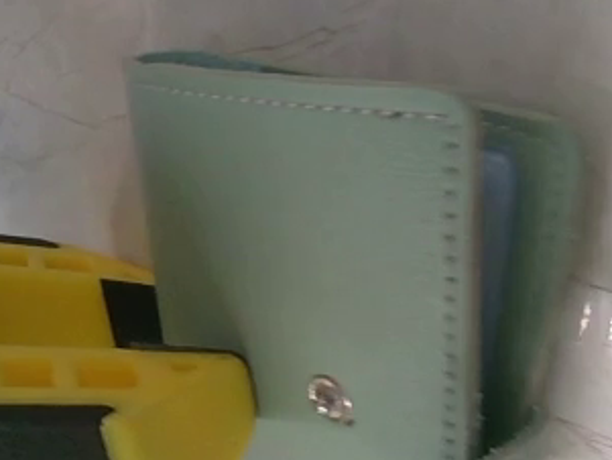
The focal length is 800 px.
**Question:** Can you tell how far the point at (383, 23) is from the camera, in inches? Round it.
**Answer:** 5 in.

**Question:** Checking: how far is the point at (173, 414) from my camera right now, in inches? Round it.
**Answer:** 5 in.

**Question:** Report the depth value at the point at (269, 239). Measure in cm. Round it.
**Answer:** 13 cm.

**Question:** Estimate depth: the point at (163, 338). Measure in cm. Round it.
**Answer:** 17 cm.

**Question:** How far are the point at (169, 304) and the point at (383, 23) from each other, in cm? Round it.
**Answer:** 7 cm.

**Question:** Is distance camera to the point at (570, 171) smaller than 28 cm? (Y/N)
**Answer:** Y.

